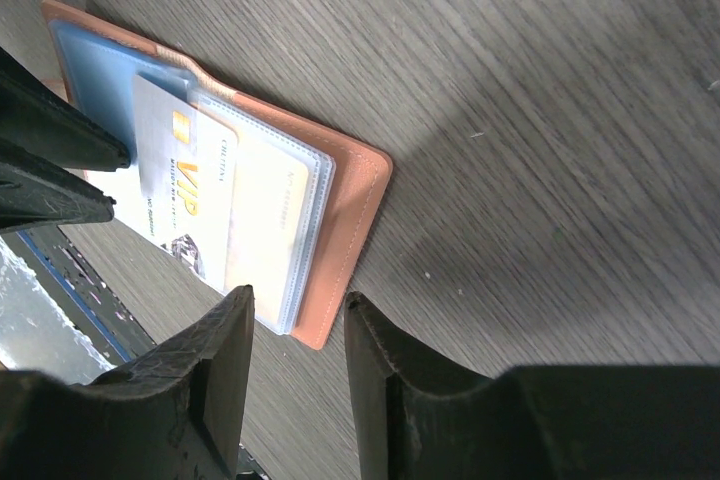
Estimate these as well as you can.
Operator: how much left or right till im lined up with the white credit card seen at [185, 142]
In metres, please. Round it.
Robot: 0.04 metres to the left
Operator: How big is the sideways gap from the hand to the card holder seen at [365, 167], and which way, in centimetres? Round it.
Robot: 2 centimetres to the right
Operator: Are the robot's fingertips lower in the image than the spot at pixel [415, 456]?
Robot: no
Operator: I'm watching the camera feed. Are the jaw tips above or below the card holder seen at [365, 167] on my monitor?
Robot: below
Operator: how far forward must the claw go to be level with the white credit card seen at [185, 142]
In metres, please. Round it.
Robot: approx. 0.05 metres
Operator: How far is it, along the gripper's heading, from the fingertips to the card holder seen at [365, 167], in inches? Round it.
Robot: approx. 1 inch
